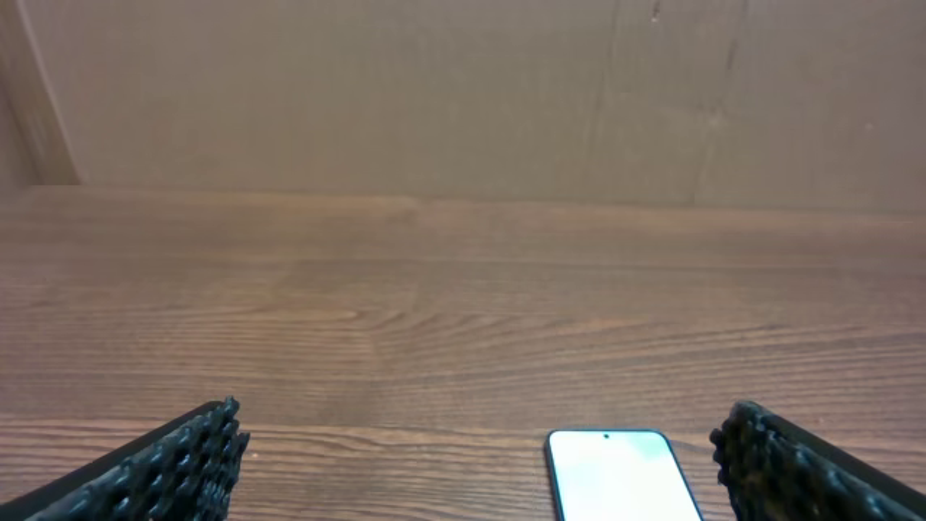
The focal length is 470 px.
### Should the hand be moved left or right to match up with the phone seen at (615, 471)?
Right

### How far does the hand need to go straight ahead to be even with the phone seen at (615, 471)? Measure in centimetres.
12.1 centimetres

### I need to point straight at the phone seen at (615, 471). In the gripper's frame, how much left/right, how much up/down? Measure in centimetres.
Right 8.9 centimetres, down 15.7 centimetres

